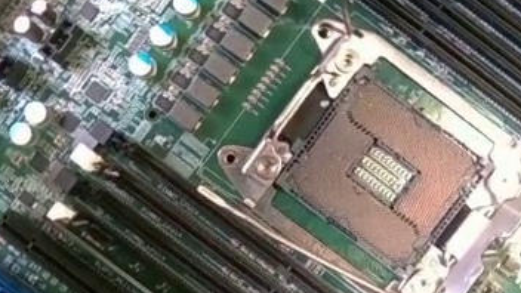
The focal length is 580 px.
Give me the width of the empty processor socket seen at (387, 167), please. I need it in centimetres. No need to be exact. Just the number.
6
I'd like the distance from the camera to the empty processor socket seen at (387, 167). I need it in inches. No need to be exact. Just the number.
8
